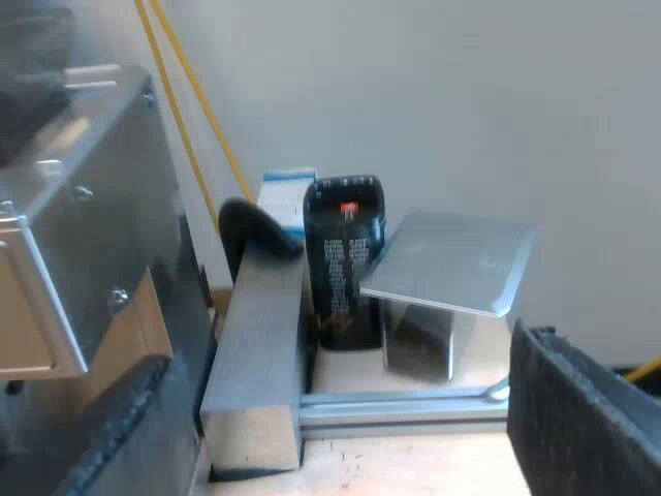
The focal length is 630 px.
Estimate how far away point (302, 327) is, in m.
0.642
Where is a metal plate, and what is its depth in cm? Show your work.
Position in the image: (455, 262)
Edges: (383, 250), (522, 272)
Apparent size = sqrt((522 - 383)**2 + (272 - 250)**2) = 141 px
True size ~ 14.0 cm
Distance from the camera = focal length * true size / apparent size = 630 * 14.0 / 141 = 62.6 cm
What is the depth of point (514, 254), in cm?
62.2
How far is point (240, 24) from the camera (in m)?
1.010
